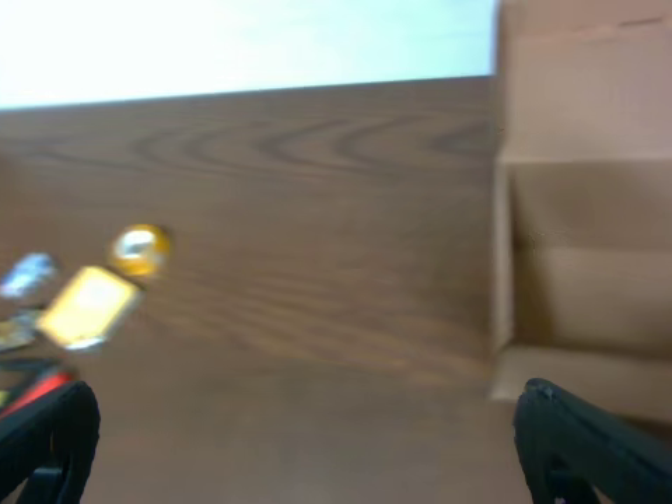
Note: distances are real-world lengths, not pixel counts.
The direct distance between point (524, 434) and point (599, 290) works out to 31 cm.
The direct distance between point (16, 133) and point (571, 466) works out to 85 cm.
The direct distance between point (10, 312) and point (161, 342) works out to 21 cm.
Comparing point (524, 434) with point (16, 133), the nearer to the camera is point (524, 434).
